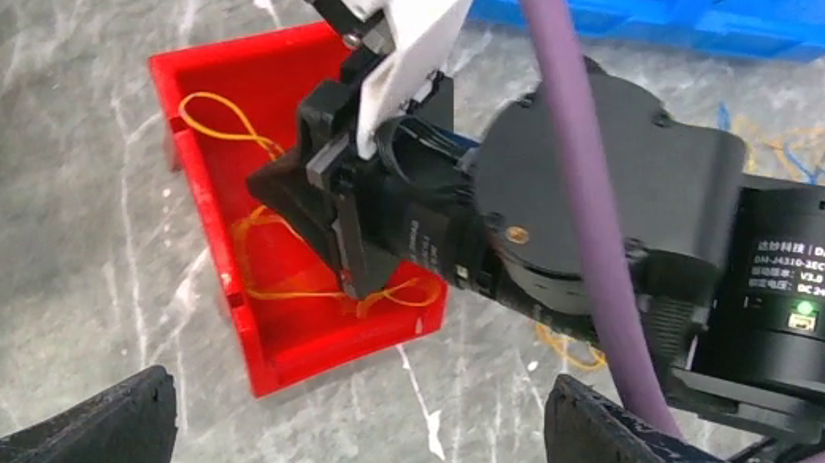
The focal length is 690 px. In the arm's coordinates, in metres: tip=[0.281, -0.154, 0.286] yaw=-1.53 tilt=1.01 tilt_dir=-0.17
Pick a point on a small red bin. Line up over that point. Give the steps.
Small red bin: at (299, 355)
Going straight down, the gripper lands at: (228, 370)
Offset right in the image ≈ 0.033 m
Offset up in the image ≈ 0.009 m
Image right, in the arm's axes = (cos(yaw), sin(yaw)) = (cos(-1.53), sin(-1.53)) = (0.041, -0.999)
Image up, in the arm's axes = (-sin(yaw), cos(yaw)) = (0.999, 0.041)
Move = offset right × image right + offset up × image up = 0.033 × (0.041, -0.999) + 0.009 × (0.999, 0.041) = (0.010, -0.033) m
Target = tip + move = (0.281, -0.154) + (0.010, -0.033) = (0.291, -0.187) m
Distance to move = √(0.010² + (-0.033)²) = 0.034 m
Already lined up (within 0.02 m)? 0.034 ≥ 0.02, so no
